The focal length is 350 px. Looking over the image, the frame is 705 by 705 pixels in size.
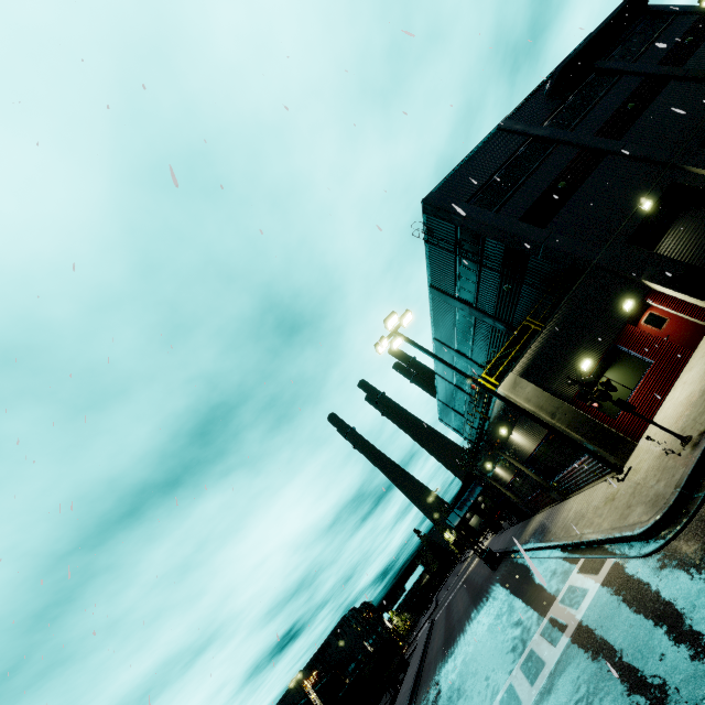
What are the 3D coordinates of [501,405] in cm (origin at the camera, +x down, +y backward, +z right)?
(247, -1627, 689)

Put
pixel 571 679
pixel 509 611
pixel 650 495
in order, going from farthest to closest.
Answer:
pixel 509 611 → pixel 650 495 → pixel 571 679

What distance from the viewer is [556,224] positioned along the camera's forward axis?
18500mm

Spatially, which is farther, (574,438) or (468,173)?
(468,173)

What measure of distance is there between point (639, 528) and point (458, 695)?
11.5 metres

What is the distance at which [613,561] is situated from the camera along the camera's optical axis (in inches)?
354

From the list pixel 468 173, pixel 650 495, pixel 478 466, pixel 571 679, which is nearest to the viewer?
pixel 571 679

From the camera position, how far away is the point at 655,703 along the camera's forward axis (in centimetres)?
481

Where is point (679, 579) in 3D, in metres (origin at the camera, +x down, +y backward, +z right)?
(3.92, -6.07, 5.63)

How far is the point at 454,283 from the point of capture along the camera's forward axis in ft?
85.1

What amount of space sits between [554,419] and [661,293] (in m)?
7.80

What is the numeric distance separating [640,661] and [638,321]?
13.7 meters

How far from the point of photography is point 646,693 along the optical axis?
5090 mm

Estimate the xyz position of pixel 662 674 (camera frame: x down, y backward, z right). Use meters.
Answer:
(4.60, -5.04, 4.43)

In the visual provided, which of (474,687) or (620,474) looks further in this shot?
(474,687)

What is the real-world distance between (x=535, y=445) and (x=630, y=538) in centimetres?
886

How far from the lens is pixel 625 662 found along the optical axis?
5961 mm

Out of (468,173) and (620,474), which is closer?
(620,474)

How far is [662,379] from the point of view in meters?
13.6

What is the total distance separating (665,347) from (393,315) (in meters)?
11.0

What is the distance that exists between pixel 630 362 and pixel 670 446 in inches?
231

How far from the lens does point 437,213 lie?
2134cm

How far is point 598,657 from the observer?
679 cm
